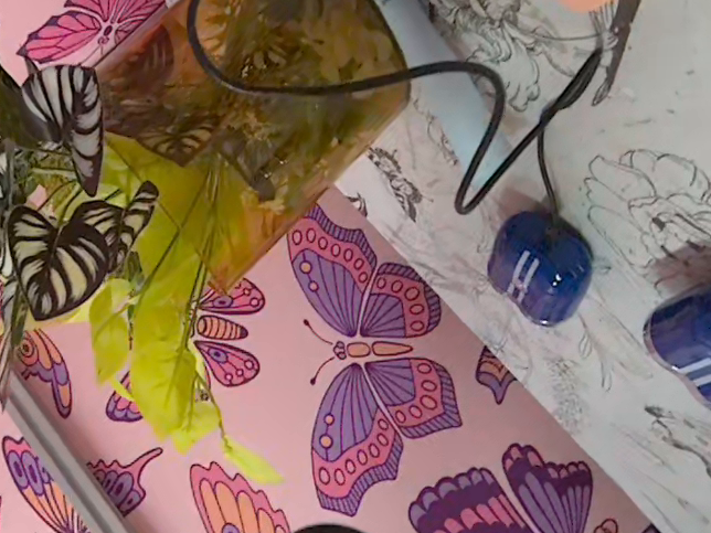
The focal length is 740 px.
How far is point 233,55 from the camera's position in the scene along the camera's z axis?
0.435 metres

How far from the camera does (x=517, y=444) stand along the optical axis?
0.826m

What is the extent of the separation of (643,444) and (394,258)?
313 mm

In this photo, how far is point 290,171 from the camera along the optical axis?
0.444 m

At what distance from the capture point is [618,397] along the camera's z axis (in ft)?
1.926

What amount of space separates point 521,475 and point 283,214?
1.551 feet

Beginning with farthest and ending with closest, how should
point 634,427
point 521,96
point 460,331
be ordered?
point 460,331
point 634,427
point 521,96

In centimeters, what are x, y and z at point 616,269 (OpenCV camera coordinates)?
(13.3, 0.0, 45.5)

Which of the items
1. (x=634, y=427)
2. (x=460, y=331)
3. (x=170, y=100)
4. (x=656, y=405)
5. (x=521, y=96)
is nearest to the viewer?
(x=521, y=96)

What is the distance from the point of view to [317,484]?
0.795 metres

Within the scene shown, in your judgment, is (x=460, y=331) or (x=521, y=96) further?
(x=460, y=331)

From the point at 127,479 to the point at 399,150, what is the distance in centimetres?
45.0

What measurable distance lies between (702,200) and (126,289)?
28.6 centimetres

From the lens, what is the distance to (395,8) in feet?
1.306

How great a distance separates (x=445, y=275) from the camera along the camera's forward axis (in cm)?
69.0

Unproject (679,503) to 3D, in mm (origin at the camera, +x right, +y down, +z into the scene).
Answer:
(229, 164, 646)

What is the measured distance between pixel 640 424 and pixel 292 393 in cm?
34.1

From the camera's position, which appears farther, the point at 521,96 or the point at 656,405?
the point at 656,405

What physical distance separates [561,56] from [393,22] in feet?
0.295

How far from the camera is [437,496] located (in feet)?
2.649

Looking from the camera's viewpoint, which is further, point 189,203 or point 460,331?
point 460,331

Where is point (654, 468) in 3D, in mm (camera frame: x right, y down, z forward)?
(209, 138, 635)

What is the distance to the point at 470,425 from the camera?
824 millimetres
